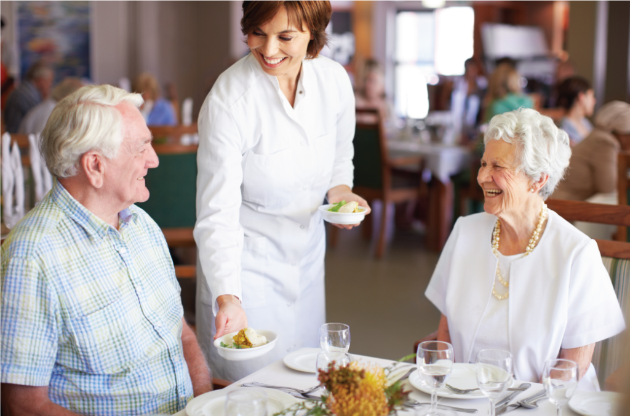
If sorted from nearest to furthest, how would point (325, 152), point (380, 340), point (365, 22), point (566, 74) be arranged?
point (325, 152), point (380, 340), point (566, 74), point (365, 22)

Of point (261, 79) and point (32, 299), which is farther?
point (261, 79)

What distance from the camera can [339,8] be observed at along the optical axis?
11.4 m

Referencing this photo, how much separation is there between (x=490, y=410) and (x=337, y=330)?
1.18 ft

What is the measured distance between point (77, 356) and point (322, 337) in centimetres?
55

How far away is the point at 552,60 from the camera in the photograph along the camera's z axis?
35.7 feet

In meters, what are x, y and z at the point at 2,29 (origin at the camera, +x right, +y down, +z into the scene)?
(-4.12, -2.35, 8.12)

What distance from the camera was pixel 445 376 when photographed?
1.21 m

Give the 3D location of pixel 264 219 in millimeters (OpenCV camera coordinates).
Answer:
(-160, 36, 1961)

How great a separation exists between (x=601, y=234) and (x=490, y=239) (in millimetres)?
1642

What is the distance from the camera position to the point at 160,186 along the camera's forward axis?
11.1ft

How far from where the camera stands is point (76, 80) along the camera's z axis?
16.9 ft

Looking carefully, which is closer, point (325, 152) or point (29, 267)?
point (29, 267)

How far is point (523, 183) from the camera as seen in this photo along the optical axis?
182 centimetres

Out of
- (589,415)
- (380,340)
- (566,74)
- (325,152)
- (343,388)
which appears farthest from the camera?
(566,74)

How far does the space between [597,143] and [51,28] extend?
7.57 meters

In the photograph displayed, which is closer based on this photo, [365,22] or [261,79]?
[261,79]

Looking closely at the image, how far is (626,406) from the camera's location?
55 cm

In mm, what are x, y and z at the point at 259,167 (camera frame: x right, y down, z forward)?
(-169, -125, 1888)

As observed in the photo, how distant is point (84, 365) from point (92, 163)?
0.46m

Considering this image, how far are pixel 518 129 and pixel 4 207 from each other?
7.80 ft

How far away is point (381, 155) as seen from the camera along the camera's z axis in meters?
5.45

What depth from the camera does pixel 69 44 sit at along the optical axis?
8766 millimetres
